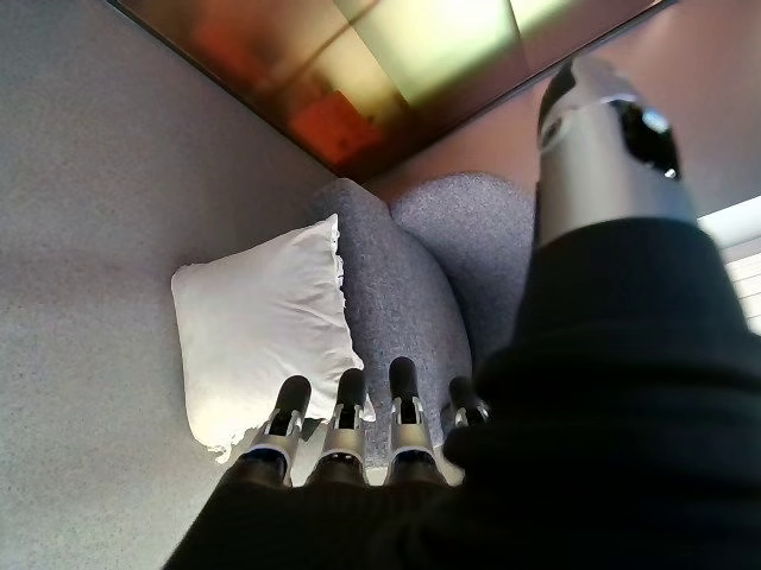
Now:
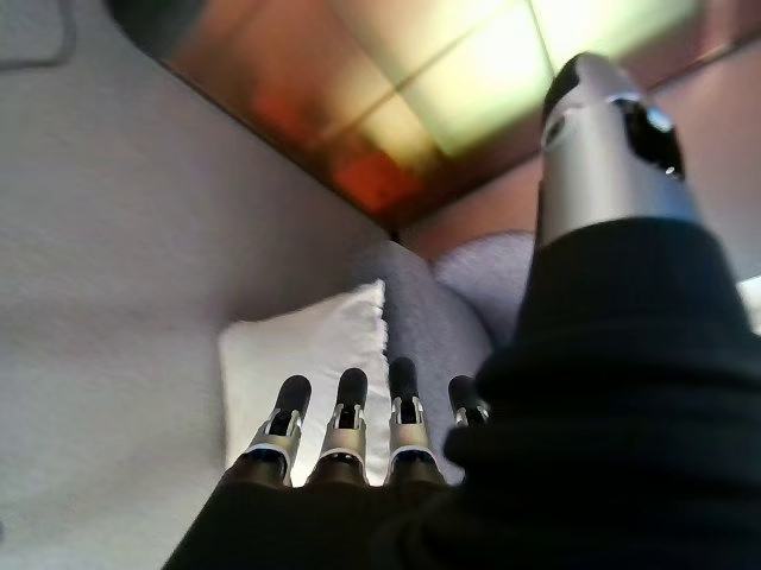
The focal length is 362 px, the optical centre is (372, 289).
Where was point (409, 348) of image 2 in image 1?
[366, 283]
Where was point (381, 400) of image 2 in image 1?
[337, 332]
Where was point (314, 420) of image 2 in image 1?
[272, 351]
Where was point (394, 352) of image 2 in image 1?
[350, 285]
